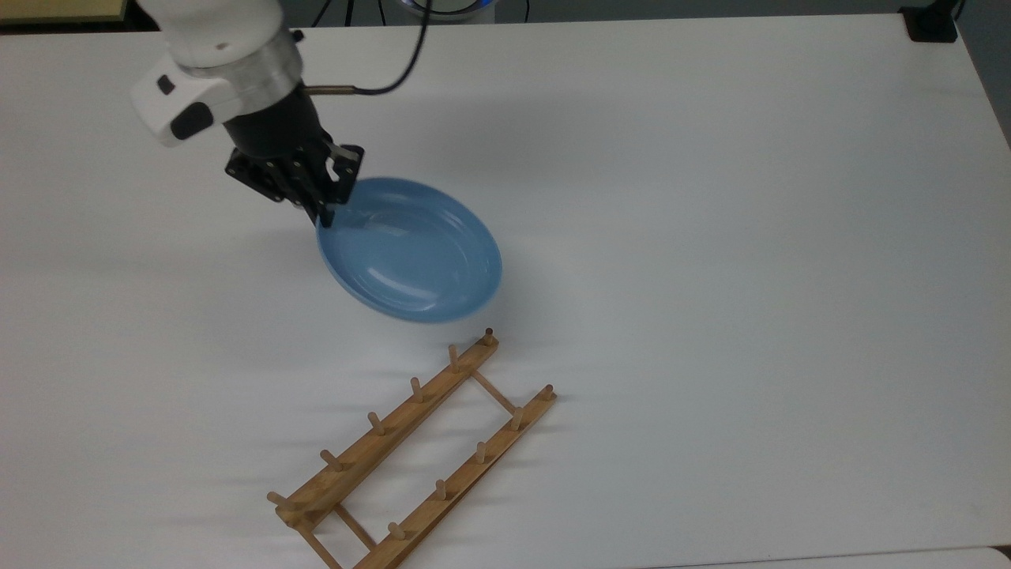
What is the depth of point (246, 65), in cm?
50.9
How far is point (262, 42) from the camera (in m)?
0.512
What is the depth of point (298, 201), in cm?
67.7
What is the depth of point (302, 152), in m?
0.621
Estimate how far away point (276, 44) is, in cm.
52.1
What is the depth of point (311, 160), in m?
0.627
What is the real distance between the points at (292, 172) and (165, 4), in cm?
20.3
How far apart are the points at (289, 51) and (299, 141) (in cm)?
7.9
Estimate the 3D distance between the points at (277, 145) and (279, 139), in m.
0.006
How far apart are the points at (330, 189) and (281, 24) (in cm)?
16.9
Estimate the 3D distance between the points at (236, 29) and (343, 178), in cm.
17.6
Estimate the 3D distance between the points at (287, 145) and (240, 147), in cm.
4.2
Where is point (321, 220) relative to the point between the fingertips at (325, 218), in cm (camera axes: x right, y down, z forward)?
0.1, 0.3, -1.7
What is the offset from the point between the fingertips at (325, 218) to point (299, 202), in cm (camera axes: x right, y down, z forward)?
-1.5, -1.2, -3.8
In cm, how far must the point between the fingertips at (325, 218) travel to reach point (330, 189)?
6.8
